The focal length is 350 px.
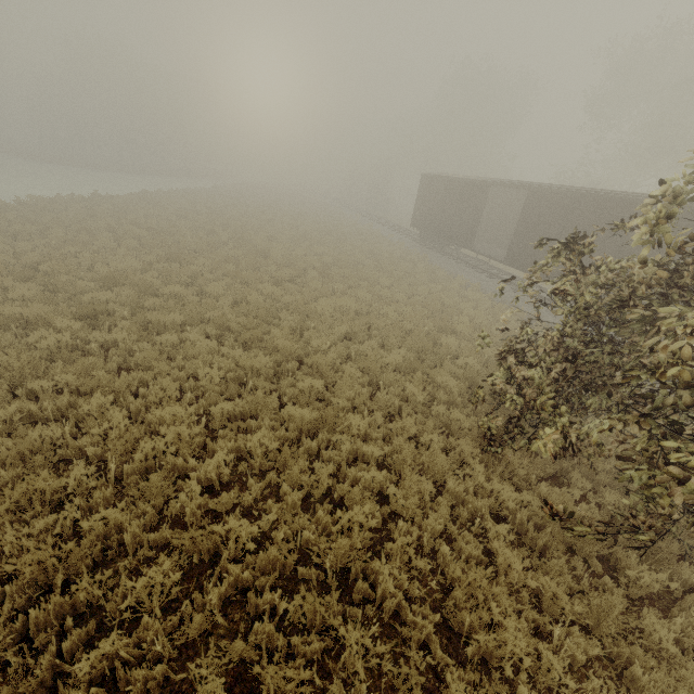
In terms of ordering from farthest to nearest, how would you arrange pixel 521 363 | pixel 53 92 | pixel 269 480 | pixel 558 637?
pixel 53 92
pixel 521 363
pixel 269 480
pixel 558 637

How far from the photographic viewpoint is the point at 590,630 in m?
4.53

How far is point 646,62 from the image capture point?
2636cm

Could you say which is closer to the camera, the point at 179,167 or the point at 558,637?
the point at 558,637

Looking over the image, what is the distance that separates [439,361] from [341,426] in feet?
13.7

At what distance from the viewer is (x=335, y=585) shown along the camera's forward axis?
420 cm

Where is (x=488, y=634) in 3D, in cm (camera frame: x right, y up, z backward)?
(162, -331, -398)

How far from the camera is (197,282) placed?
12695mm

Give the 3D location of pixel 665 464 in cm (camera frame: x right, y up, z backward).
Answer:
(377, -139, -411)

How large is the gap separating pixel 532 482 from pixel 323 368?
489 centimetres

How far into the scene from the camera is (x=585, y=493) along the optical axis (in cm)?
669

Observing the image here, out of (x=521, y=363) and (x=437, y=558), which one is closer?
(x=437, y=558)

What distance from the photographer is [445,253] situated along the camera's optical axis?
79.5 ft

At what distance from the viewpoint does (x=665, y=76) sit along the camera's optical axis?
88.6ft

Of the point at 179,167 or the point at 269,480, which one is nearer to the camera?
the point at 269,480

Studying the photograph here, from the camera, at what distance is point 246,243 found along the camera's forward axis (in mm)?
18938

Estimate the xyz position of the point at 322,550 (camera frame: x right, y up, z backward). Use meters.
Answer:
(-0.33, -2.72, -4.64)

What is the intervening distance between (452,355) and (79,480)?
9462 mm

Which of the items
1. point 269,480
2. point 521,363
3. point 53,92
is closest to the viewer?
point 269,480

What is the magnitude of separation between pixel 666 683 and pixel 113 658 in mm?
5909

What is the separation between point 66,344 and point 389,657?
8942mm
